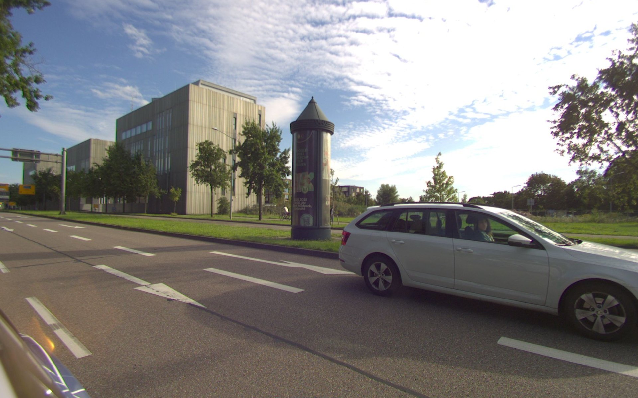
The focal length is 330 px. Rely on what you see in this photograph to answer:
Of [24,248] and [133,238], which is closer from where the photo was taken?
[24,248]

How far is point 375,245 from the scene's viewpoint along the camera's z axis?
529cm

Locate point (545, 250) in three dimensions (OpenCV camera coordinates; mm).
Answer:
(2730, 606, 3903)

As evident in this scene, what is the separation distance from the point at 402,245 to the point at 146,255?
7.76 meters

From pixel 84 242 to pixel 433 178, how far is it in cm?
1944

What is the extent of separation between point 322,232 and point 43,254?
865cm

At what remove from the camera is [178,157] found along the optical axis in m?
62.5

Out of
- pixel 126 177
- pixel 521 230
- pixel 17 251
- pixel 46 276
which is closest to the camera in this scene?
pixel 521 230

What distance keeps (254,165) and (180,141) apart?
34622 mm

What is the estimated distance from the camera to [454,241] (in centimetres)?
456

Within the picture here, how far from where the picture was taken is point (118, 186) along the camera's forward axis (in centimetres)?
5901

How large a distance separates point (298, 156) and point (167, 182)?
60.0 metres

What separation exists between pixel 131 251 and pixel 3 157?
32550 millimetres

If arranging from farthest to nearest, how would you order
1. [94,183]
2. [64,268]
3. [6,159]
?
1. [94,183]
2. [6,159]
3. [64,268]

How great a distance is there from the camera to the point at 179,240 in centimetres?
1391

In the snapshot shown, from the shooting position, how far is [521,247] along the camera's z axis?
406cm

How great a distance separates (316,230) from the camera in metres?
11.9

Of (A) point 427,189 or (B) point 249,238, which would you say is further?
(A) point 427,189

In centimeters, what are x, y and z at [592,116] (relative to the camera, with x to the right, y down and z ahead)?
(1386, -392, 1648)

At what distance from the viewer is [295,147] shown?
1247 centimetres

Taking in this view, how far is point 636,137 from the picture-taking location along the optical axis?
1695 centimetres

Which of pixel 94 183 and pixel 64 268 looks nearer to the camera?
pixel 64 268

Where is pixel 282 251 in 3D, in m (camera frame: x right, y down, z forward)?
(-0.94, 1.60, 10.10)
